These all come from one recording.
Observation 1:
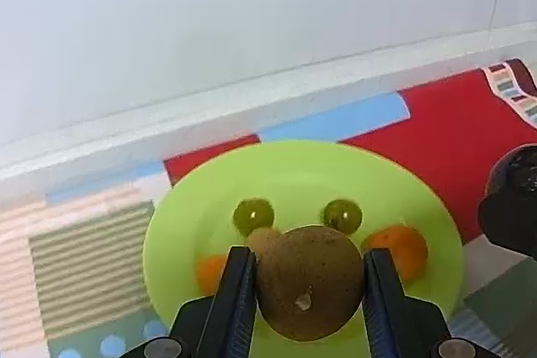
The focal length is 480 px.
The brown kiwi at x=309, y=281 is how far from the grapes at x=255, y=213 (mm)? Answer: 225 mm.
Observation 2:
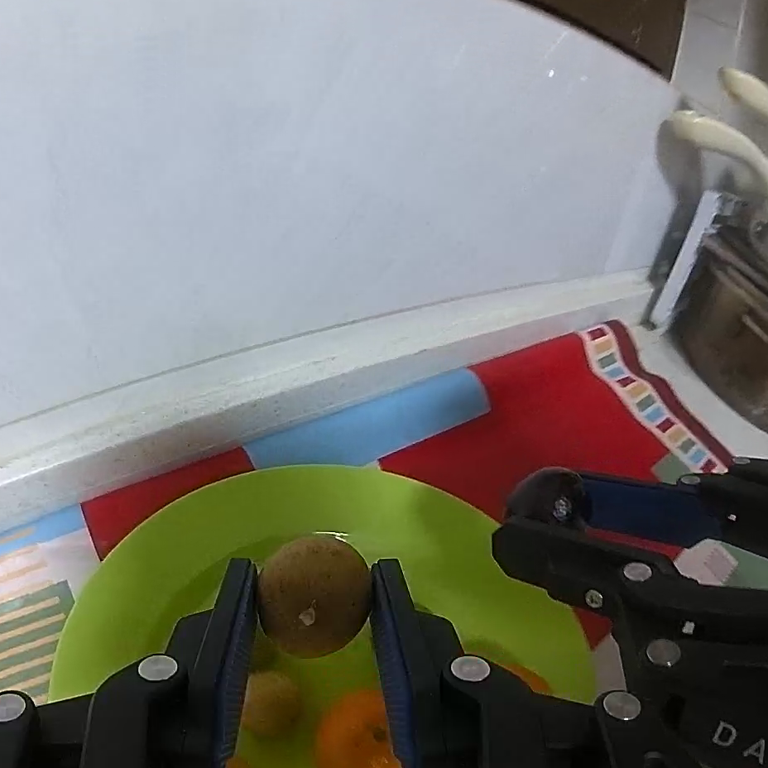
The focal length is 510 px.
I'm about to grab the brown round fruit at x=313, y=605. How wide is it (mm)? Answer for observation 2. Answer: 25 mm.
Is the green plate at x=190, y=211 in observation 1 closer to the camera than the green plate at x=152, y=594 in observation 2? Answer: No.
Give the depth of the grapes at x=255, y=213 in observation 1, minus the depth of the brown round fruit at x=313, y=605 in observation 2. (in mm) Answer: 223 mm.
